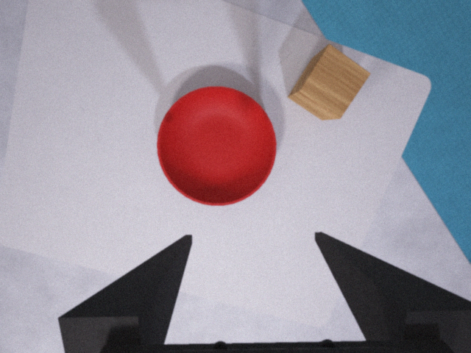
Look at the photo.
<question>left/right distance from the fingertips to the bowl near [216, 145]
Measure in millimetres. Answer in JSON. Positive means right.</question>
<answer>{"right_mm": -35}</answer>
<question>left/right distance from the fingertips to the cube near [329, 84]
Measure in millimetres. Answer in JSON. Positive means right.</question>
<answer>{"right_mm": 72}</answer>
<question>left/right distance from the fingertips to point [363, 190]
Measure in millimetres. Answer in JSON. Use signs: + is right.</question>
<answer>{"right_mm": 140}</answer>
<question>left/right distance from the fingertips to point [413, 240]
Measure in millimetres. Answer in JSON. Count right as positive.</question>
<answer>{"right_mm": 211}</answer>
